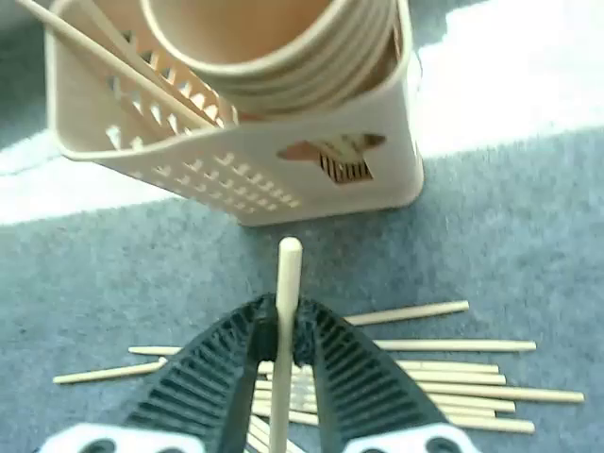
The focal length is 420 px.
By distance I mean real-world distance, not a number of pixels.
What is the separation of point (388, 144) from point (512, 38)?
0.547 ft

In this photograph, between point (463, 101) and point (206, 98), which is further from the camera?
point (463, 101)

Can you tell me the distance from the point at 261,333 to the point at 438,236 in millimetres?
195

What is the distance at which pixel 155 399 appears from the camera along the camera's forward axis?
0.281 feet

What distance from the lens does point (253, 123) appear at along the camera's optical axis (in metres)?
0.154

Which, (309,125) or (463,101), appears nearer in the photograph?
(309,125)

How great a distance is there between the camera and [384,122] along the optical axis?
16.5 centimetres

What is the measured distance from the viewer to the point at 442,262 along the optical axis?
0.279 m

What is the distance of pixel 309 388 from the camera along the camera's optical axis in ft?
0.932

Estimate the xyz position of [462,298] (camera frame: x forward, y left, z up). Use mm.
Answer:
(272, -96, -46)

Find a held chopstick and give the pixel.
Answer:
[288,269]

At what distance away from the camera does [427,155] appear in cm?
29.2

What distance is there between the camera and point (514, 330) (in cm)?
26.1

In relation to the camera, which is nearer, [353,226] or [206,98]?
[206,98]

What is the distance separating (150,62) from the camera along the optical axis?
0.229 metres

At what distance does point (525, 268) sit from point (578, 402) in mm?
81

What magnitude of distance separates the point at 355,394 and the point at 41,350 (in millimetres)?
363

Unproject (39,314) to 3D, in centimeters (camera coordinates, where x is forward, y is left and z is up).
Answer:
(36.3, 23.3, -7.5)
